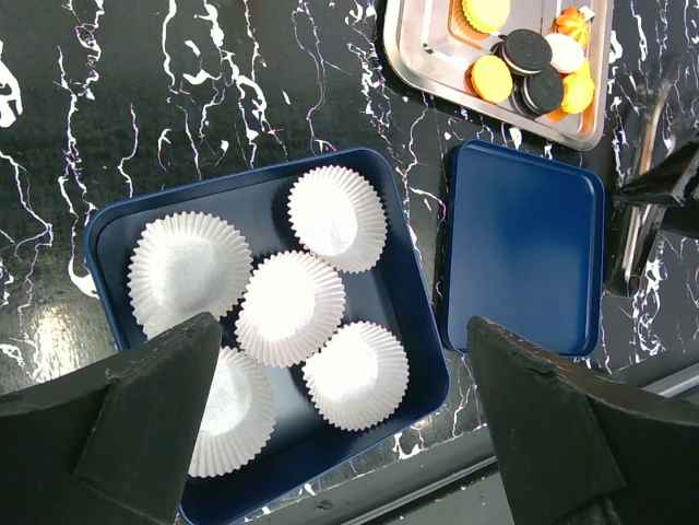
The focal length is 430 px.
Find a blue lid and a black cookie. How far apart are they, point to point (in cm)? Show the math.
Blue lid: at (525, 243), depth ≈ 40.1 cm
Black cookie: at (525, 51), depth ≈ 38.3 cm
Difference across the image ≈ 17.3 cm
Depth difference = 40.1 - 38.3 = 1.8 cm
Straight-line distance = √(difference across the image² + depth difference²) = √(17.3² + 1.8²) = 17.4 cm
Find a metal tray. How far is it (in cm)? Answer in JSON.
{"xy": [430, 54], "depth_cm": 36.3}
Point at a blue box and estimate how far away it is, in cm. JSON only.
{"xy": [387, 295], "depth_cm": 33.5}
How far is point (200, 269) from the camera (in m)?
0.28
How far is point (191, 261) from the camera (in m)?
0.28
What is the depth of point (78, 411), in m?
0.07
